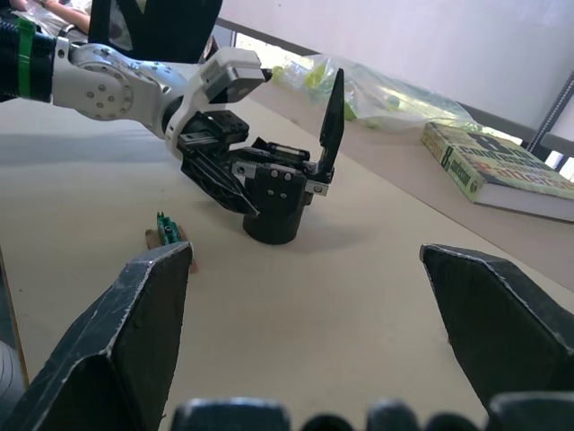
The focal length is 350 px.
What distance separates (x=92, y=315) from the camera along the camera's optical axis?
0.063 meters

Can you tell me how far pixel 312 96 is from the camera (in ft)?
2.325

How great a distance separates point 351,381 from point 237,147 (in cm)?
28.5

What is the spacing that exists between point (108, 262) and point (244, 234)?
100mm

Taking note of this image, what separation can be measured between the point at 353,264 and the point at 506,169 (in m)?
0.341

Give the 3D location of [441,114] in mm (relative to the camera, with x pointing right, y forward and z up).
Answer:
(285, 648, 183)

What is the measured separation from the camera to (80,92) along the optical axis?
0.977 ft

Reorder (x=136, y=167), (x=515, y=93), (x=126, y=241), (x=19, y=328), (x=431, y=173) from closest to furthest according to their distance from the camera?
(x=19, y=328)
(x=126, y=241)
(x=136, y=167)
(x=431, y=173)
(x=515, y=93)

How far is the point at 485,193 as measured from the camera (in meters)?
0.432

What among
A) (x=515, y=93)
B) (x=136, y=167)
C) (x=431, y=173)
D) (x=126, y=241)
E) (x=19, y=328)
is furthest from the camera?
(x=515, y=93)

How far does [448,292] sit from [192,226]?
22.1 cm

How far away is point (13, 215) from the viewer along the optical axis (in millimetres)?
247

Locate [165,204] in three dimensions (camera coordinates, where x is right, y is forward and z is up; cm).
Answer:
(-10.3, 29.7, 0.8)

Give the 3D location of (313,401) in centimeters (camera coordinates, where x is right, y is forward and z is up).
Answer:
(1.3, 17.3, -9.2)

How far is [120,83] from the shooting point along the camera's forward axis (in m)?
0.303

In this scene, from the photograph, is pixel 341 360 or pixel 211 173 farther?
pixel 211 173

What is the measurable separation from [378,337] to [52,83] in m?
0.319

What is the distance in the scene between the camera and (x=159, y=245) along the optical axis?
24.5 centimetres

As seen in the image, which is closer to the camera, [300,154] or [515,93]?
[300,154]

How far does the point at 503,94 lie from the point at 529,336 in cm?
97.2

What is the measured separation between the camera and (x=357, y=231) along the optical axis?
0.323 m

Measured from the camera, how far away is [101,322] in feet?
0.201

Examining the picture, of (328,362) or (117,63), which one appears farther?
(117,63)
